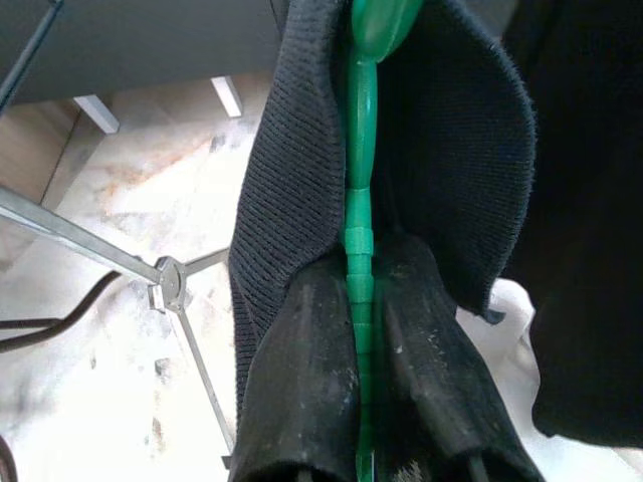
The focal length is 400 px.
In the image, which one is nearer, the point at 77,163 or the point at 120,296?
the point at 120,296

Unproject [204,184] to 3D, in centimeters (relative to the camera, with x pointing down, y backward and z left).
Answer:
(-14.4, -101.8, 29.3)

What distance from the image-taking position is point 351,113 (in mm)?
77

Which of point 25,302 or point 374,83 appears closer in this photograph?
point 374,83

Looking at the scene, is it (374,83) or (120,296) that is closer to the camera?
(374,83)

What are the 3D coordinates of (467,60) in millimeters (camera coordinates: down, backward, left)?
(-34, -76, -28)

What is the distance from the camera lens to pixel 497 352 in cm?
72.0

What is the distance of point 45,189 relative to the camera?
1110mm

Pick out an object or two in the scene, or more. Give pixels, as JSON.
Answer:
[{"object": "green hanger", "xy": [360, 201]}]

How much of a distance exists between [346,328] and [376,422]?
19 mm

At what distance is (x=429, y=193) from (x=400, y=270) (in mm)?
32

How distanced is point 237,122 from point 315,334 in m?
1.111

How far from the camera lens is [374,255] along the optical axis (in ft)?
0.279

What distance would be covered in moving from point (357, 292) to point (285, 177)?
2.8cm

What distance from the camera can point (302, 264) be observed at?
0.083m

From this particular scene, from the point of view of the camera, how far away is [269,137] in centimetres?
8.6

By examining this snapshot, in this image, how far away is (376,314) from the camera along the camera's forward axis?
74mm

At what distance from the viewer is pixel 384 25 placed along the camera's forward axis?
0.213ft
